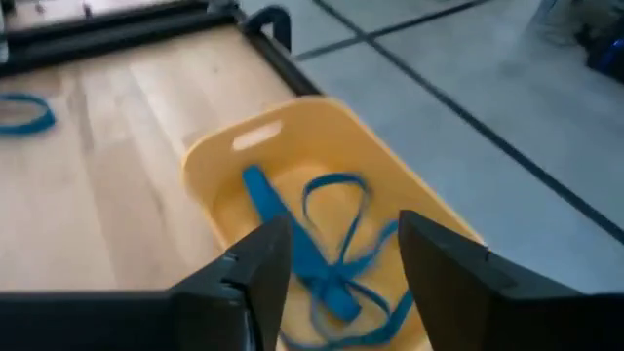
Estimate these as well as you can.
Operator: Determine how far the end effector tips are from the yellow basket at (322, 185). I need it in centimeters.
Robot: Distance is 20.0 cm.
